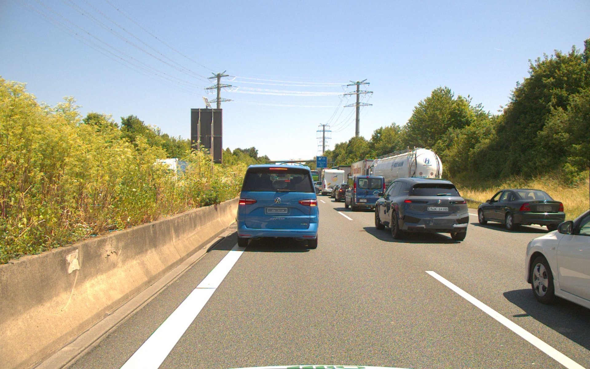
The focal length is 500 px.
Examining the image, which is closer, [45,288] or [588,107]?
[45,288]

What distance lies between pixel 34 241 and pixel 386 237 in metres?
10.8

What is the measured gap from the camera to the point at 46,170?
5756 mm

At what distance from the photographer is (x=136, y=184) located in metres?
7.90

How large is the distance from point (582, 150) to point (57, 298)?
123 ft

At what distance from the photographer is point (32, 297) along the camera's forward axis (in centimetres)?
443

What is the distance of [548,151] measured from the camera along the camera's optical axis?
131ft

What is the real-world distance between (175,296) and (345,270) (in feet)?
10.6

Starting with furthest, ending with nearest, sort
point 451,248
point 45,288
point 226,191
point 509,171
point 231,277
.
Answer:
1. point 509,171
2. point 226,191
3. point 451,248
4. point 231,277
5. point 45,288

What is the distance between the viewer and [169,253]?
9048 millimetres

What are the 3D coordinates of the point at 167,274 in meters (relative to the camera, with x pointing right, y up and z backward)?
(-2.24, -1.50, -8.39)

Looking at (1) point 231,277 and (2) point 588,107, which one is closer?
(1) point 231,277

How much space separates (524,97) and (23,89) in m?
45.9

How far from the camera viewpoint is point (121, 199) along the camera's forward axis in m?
7.09

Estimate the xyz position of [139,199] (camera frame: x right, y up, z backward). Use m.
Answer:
(-2.72, -0.29, -8.39)

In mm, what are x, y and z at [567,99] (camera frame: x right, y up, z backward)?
(22296, 6464, -41273)

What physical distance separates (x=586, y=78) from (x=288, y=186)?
41.0 meters

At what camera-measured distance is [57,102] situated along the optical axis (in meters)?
6.71

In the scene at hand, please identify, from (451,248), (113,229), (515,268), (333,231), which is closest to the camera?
(113,229)

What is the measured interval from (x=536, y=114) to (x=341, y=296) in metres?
41.9

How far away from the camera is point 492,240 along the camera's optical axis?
1399 cm

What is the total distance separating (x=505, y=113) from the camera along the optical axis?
4621cm
